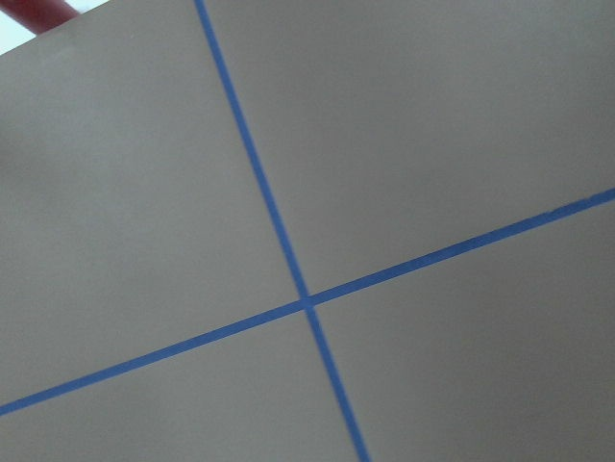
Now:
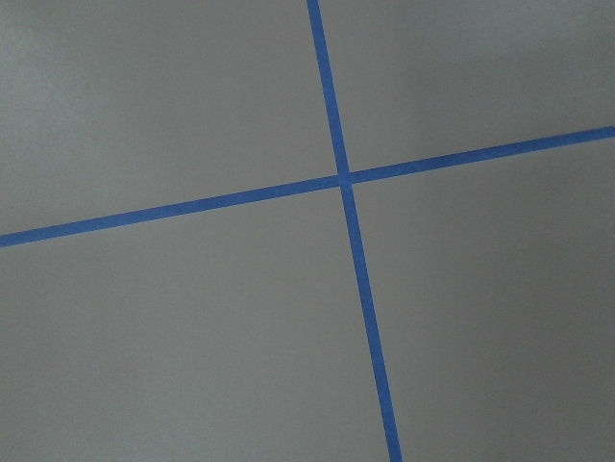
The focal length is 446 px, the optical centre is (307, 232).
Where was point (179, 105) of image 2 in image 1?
[162, 262]
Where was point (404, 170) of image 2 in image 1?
[357, 286]
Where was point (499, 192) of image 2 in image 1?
[448, 292]
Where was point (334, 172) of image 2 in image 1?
[297, 298]
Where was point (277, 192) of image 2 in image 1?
[251, 324]
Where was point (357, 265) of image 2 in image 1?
[330, 379]
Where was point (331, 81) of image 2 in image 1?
[281, 219]
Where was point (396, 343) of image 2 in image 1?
[376, 448]
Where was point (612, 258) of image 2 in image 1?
[573, 339]
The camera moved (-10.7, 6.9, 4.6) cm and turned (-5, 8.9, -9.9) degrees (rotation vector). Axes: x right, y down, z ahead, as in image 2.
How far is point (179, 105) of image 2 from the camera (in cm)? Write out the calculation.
Same point in image 1: (162, 262)
Lens distortion: small
Without the rotation = (162, 262) rotated by (5, -8.9, 9.9) degrees = (81, 191)
Parallax in x = 81 − 179 = -98 px
Pixels from centre = 81 − 307 = -226 px
Depth = (focal length × move right − pixels from centre × move ahead) / parallax = (446 × (-10.7) − (-226) × 4.6) / (-98) = (-4772.2 − (-1039.6)) / (-98) = -3732.6 / (-98) = 38.1 cm
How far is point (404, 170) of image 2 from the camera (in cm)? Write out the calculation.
Same point in image 1: (357, 286)
Lens distortion: small
Without the rotation = (357, 286) rotated by (5, -8.9, 9.9) degrees = (281, 249)
Parallax in x = 281 − 404 = -123 px
Pixels from centre = 281 − 307 = -26 px
Depth = (focal length × move right − pixels from centre × move ahead) / parallax = (446 × (-10.7) − (-26) × 4.6) / (-123) = (-4772.2 − (-119.6)) / (-123) = -4652.6 / (-123) = 37.8 cm
